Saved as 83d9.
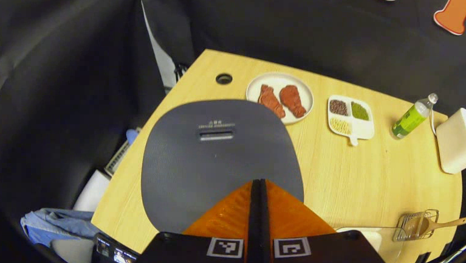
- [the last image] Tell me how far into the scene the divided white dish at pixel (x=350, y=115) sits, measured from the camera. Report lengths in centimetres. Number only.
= 51.2
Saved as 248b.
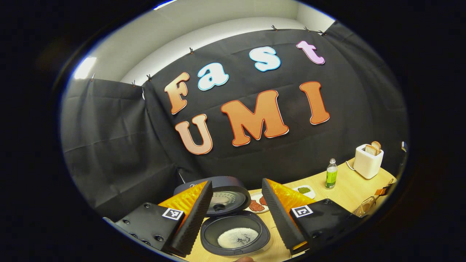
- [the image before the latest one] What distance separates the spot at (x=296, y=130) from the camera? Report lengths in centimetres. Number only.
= 51.0
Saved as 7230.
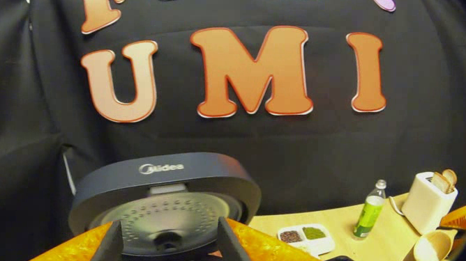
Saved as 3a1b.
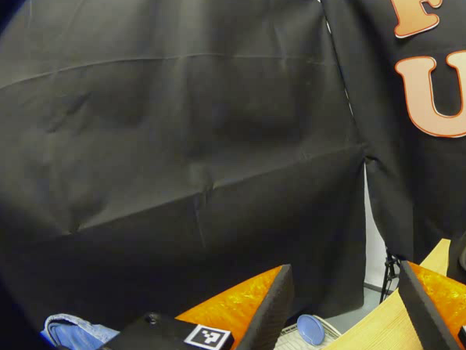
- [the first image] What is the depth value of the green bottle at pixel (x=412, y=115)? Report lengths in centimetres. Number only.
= 38.1
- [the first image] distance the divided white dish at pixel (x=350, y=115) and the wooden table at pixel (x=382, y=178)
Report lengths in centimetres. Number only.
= 24.6
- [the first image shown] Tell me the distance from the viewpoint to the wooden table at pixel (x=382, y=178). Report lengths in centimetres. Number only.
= 41.4
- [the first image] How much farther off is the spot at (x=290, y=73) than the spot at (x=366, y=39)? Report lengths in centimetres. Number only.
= 23.4
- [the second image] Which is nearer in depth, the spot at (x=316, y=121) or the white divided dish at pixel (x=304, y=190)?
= white divided dish at pixel (x=304, y=190)
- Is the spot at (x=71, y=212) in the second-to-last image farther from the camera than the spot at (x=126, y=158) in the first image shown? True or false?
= false
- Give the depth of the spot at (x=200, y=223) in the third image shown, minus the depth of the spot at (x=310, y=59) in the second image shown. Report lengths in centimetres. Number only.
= -23.1
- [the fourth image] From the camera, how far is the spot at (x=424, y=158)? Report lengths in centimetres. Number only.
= 66.9
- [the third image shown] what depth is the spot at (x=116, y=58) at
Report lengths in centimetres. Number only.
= 67.9
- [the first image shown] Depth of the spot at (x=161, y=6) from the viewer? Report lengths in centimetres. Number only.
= 67.5
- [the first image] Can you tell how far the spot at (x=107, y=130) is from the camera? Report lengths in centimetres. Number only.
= 94.6
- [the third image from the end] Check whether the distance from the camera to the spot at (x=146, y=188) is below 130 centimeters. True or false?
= true
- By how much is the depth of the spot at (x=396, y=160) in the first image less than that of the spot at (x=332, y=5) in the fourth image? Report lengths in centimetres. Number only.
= 39.6
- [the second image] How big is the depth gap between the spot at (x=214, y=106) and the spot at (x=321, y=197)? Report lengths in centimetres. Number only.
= 36.2
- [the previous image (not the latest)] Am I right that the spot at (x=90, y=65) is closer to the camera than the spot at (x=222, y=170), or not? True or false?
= false
